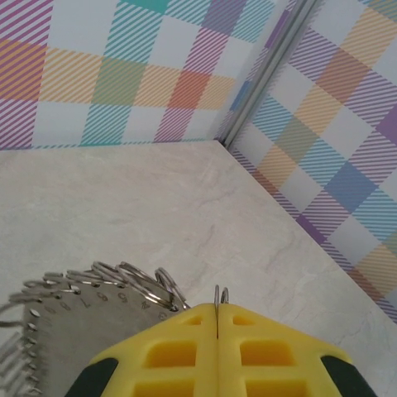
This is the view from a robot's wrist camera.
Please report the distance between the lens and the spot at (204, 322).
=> 3.1in.
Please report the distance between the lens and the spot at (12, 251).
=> 15.9in.
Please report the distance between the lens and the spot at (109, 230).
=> 19.4in.
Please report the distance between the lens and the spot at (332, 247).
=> 30.4in.
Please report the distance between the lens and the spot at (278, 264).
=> 23.8in.
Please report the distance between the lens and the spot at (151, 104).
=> 26.4in.
